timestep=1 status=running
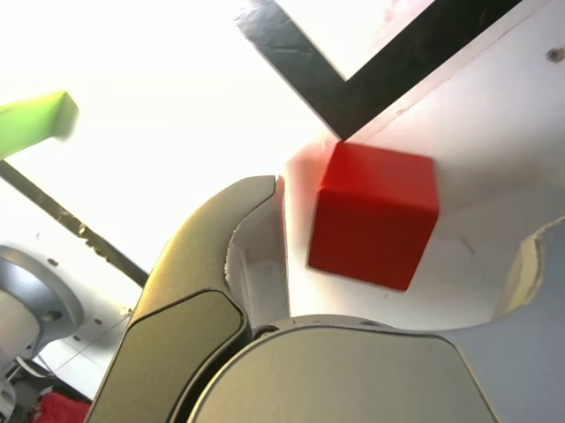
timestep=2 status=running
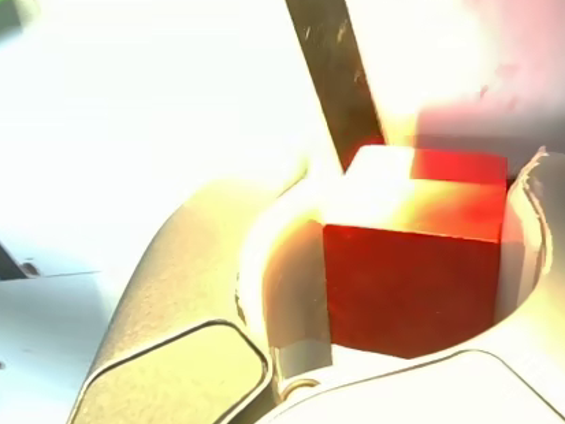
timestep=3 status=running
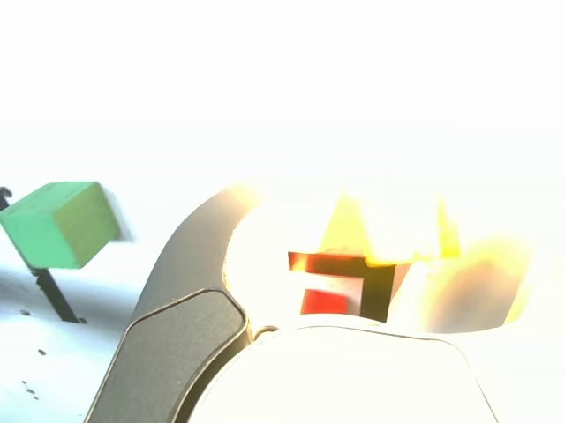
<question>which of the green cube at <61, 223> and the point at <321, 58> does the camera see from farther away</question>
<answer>the green cube at <61, 223></answer>
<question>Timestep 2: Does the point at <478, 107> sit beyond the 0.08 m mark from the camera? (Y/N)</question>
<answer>Y</answer>
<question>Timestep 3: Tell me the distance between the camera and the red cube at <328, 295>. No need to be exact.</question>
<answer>0.23 m</answer>
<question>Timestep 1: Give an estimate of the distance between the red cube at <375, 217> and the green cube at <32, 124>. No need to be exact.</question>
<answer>0.17 m</answer>
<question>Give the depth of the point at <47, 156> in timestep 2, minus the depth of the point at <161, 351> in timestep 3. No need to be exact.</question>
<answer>0.15 m</answer>
